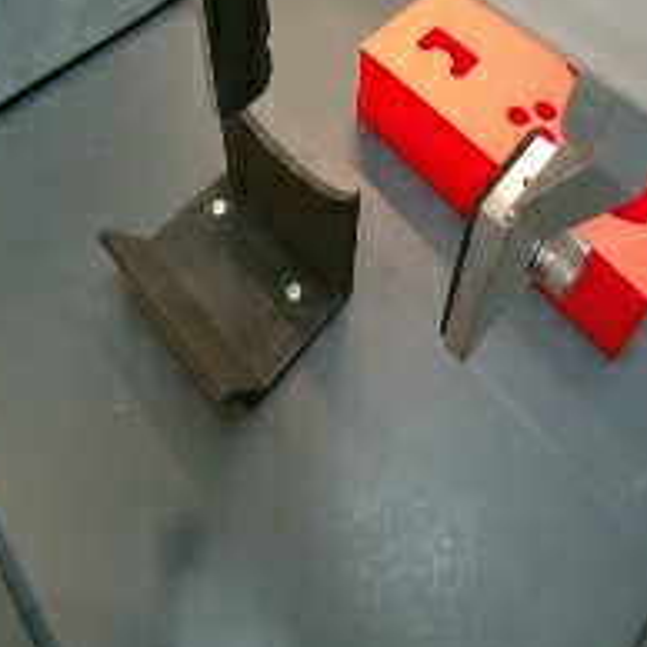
Distance of the spot at pixel (x=271, y=171) from camera < 200 millimeters?
Answer: No.
Depth check: which is nearer the camera, the dark fixture at (x=238, y=285) or the spot at pixel (x=11, y=115)? Use a full sentence.
Answer: Between the dark fixture at (x=238, y=285) and the spot at pixel (x=11, y=115), the lens is nearest to the dark fixture at (x=238, y=285).
If you measured from the camera, how much farther would the spot at pixel (x=335, y=181) be than the spot at pixel (x=181, y=421)? Use a full sentence.
Answer: Taking the spot at pixel (x=181, y=421) as the reference, the spot at pixel (x=335, y=181) is farther away by 79 millimeters.
How far away from the viewer does the spot at pixel (x=525, y=395) sit? Use a full sentence.
Answer: The estimated depth of the spot at pixel (x=525, y=395) from the camera is 318 millimeters.
Is distance camera to the spot at pixel (x=131, y=388) smaller than 740 millimeters?
Answer: Yes.
camera to the spot at pixel (x=238, y=495) distance pls
Use a full sentence.
Answer: The range from the camera to the spot at pixel (x=238, y=495) is 290 millimeters.
